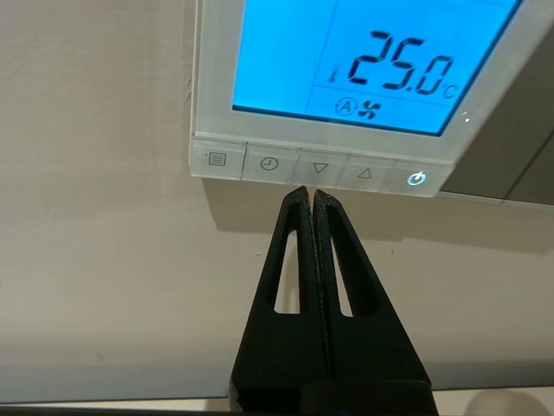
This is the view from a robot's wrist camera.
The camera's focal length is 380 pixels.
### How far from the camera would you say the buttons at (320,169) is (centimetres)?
Depth: 12.3 cm.

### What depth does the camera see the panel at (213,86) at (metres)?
About 0.101 m from the camera.

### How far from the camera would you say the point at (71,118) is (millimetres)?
The camera is 122 mm from the point at (71,118).

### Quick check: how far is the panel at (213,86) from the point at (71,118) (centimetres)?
5.4 cm or so.

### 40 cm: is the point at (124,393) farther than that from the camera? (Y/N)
N

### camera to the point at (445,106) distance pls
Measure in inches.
4.4 in.

